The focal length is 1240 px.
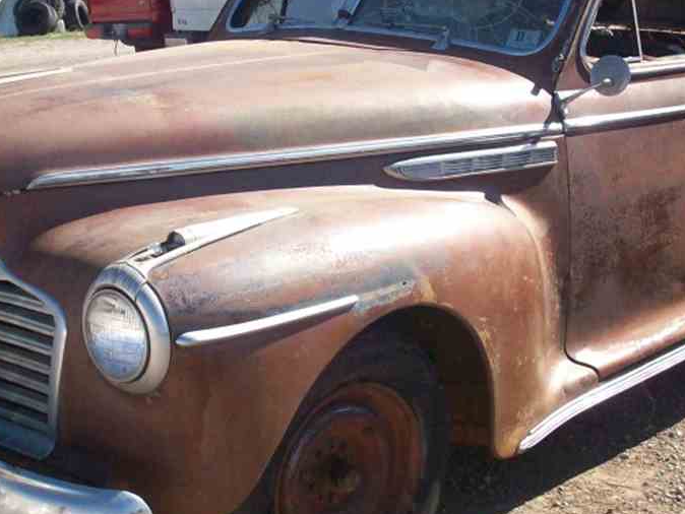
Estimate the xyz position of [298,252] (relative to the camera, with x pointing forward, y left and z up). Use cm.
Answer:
(293, 11, 1)

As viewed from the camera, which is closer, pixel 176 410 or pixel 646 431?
pixel 176 410

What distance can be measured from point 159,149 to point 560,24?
1484mm

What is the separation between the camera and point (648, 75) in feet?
14.0

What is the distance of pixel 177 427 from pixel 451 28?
1978mm

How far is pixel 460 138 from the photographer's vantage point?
363 centimetres

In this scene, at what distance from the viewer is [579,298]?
3.91m

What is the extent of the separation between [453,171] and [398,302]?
662 mm

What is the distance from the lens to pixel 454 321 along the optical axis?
10.8ft

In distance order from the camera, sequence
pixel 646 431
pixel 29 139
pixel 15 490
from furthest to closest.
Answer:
pixel 646 431 → pixel 29 139 → pixel 15 490

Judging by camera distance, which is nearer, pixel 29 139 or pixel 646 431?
pixel 29 139

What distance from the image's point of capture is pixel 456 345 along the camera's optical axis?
3395mm

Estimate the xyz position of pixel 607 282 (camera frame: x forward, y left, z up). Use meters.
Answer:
(4.03, -0.85, -0.08)

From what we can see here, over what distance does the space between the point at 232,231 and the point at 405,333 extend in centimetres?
65

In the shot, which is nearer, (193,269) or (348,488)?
(193,269)

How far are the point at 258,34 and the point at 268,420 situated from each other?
7.12ft

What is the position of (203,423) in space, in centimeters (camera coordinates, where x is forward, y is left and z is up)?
(272, 31, -37)

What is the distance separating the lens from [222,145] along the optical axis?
3314 millimetres

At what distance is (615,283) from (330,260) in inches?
56.5

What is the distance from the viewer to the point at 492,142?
3.68m

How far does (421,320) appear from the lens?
3306mm

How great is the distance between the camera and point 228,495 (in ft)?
9.20

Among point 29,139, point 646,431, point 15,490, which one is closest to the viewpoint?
point 15,490
